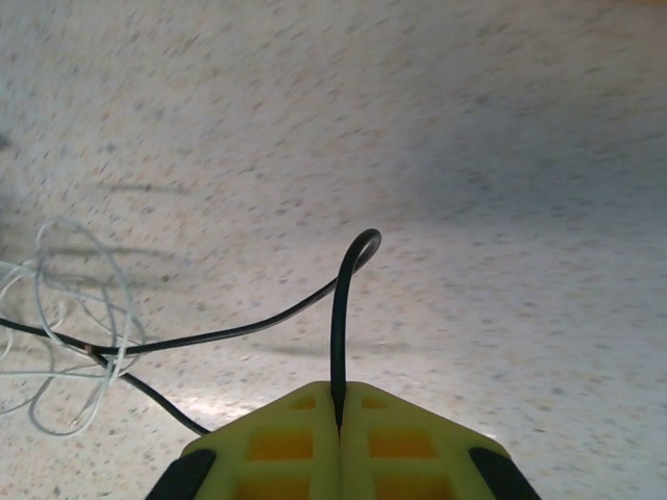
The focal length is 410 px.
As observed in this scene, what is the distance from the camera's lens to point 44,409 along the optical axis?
22.4 centimetres

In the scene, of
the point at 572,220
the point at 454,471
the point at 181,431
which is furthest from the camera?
the point at 181,431

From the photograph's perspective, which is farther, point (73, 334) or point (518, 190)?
point (73, 334)

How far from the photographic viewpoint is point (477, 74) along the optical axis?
0.192 metres

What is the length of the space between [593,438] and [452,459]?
0.180 metres

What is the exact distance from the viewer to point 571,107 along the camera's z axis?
0.617ft

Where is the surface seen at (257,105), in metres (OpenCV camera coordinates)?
(-0.038, -0.074, 0.203)

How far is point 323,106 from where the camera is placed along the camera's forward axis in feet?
0.656

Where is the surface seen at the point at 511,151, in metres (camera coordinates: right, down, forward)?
(0.083, -0.049, 0.192)

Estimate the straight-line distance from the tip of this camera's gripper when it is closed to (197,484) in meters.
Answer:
0.042

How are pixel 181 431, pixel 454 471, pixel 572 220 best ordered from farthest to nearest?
pixel 181 431, pixel 572 220, pixel 454 471

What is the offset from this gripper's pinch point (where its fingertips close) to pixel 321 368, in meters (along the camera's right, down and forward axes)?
(-0.008, 0.023, 0.114)

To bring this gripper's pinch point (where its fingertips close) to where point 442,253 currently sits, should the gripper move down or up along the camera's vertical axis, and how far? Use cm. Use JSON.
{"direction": "up", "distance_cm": 3.5}

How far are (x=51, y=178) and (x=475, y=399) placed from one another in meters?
0.249

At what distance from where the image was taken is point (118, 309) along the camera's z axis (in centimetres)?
21.7

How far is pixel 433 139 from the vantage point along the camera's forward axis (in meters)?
0.195

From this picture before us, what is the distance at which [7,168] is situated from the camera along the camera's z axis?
0.219m

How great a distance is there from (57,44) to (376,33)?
167 millimetres

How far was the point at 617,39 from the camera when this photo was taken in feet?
0.605

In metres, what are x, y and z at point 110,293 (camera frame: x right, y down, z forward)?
(-0.120, 0.021, 0.217)

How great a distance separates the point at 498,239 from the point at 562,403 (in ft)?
0.280

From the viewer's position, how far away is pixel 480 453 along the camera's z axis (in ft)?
0.204

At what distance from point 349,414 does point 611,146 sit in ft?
0.609

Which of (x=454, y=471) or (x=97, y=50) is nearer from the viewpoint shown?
(x=454, y=471)

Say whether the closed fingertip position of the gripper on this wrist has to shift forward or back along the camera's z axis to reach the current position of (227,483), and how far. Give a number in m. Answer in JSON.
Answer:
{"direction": "back", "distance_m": 0.036}

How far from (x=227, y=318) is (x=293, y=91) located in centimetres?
11.9

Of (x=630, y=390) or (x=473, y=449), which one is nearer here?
(x=473, y=449)
